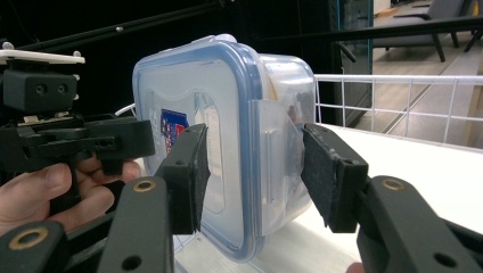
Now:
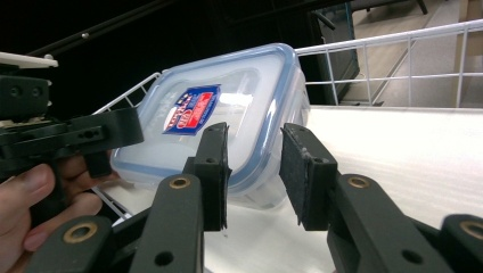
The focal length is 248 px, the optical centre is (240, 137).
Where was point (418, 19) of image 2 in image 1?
[435, 66]
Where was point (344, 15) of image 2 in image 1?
[365, 50]
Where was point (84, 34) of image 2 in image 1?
[119, 28]
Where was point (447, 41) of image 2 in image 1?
[461, 90]
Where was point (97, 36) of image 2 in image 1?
[131, 31]
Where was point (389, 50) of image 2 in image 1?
[403, 90]
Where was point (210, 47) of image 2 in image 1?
hidden
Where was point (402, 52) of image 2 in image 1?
[416, 95]
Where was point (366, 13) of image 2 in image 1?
[385, 51]
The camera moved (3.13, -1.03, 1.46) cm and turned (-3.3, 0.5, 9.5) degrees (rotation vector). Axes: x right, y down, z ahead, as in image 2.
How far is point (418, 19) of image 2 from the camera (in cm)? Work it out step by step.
Same point in image 1: (435, 66)
Lens distortion: small
With the camera's turn undone = (435, 66) rotated by (3.3, -0.5, -9.5) degrees = (420, 19)
Parallax in x = 420 - 418 = 2 px, too small to triangulate
Estimated depth ≈ 247.5 cm
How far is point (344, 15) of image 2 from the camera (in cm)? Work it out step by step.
Same point in image 1: (365, 50)
Lens distortion: small
With the camera's turn undone = (365, 50) rotated by (3.3, -0.5, -9.5) degrees = (348, 14)
Parallax in x = 348 - 344 = 4 px, too small to triangulate
Estimated depth ≈ 161.1 cm
